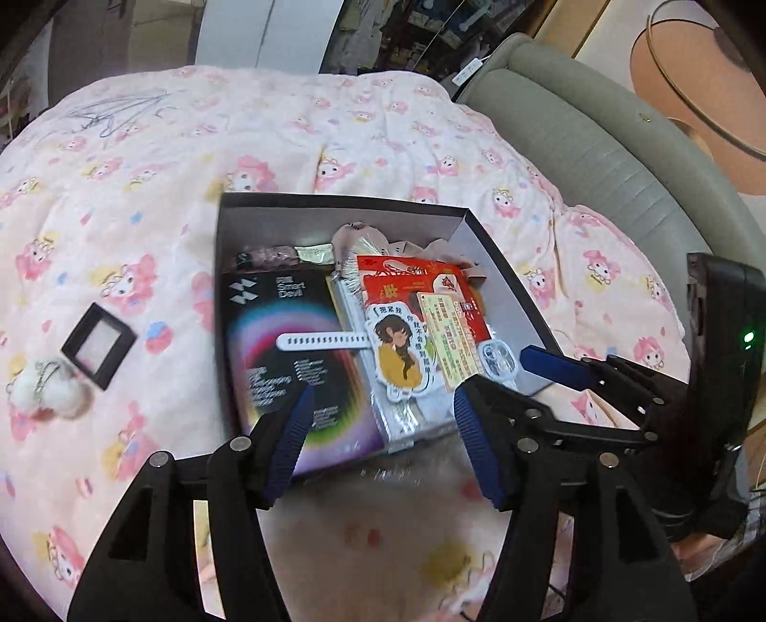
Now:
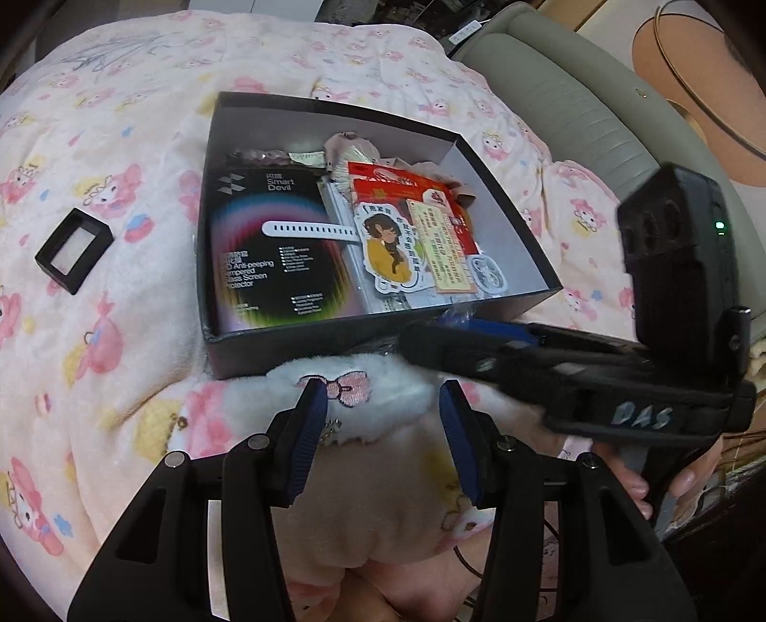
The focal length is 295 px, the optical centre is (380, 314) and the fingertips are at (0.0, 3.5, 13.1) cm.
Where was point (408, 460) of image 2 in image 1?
[409, 562]
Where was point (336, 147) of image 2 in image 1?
[344, 243]
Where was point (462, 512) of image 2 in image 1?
[458, 594]
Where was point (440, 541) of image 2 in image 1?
[438, 615]
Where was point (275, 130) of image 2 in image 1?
[282, 225]
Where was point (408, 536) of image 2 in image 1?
[410, 614]
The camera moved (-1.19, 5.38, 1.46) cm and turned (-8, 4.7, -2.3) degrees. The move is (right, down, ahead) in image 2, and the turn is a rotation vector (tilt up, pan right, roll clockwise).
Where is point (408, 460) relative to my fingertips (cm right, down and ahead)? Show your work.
Match in image 1: (409, 562)
Lens distortion: too large to triangulate
Estimated depth: about 12.9 cm
Right of the camera: about 1.3 cm
Down from the camera: about 7.1 cm
From the fingertips = (right, down, depth) - fingertips = (1.3, 7.1, 12.9) - (0.0, 3.5, 13.1) = (1.3, 3.6, -0.2) cm
Is that point where the fingertips would close? no
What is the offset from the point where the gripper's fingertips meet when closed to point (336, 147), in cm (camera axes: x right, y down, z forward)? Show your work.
Match in image 1: (344, 243)
Lens distortion: too large to triangulate
Estimated depth: about 26.6 cm
Right of the camera: about -4.5 cm
Down from the camera: about -17.1 cm
From the fingertips = (right, down, depth) - fingertips = (-4.5, -17.1, 26.6) - (0.0, 3.5, 13.1) = (-4.5, -20.6, 13.5) cm
Is that point where the fingertips would close? no
